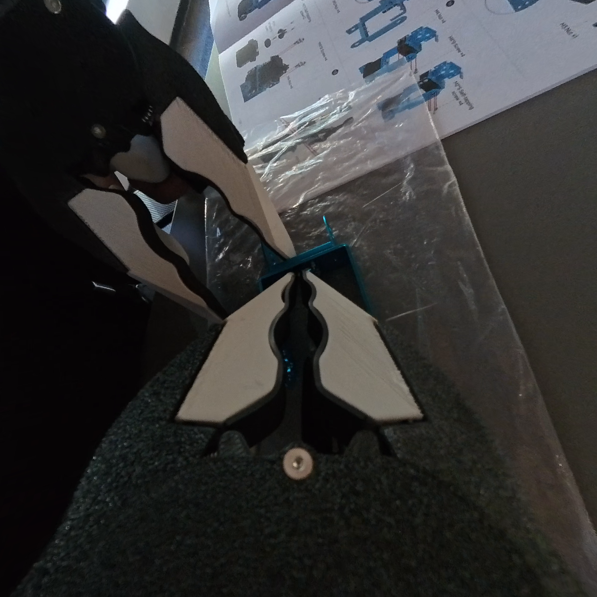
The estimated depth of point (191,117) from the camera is 12.4 cm.
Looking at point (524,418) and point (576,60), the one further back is point (576,60).
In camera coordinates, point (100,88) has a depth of 11.3 cm.
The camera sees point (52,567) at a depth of 4.2 cm.
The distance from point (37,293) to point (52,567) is 17.8 cm.
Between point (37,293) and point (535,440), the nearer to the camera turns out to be point (535,440).
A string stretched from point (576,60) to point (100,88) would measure 24.6 cm.
